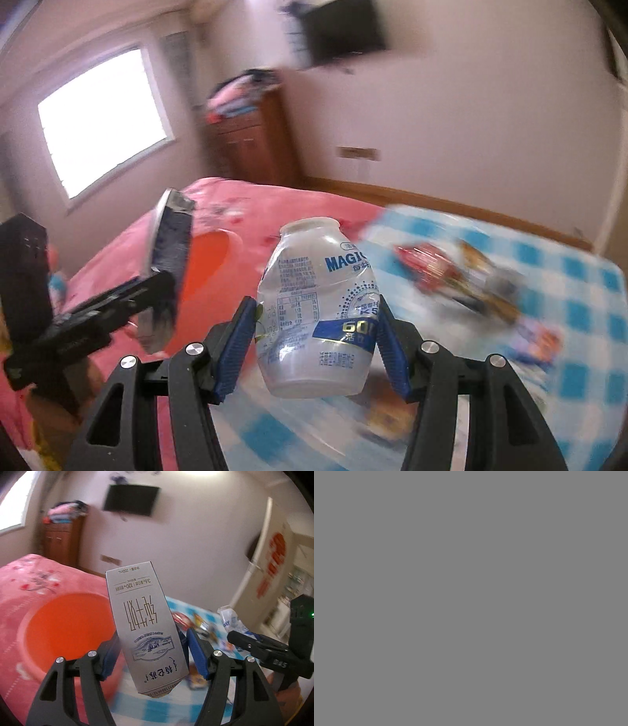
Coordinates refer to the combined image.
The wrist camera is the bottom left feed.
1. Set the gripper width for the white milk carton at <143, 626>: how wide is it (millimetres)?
52 millimetres
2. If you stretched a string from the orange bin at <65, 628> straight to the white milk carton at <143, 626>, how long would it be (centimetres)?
24.3 centimetres
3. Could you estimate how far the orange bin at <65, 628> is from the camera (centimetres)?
22.3 centimetres
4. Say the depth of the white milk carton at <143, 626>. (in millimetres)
102 millimetres
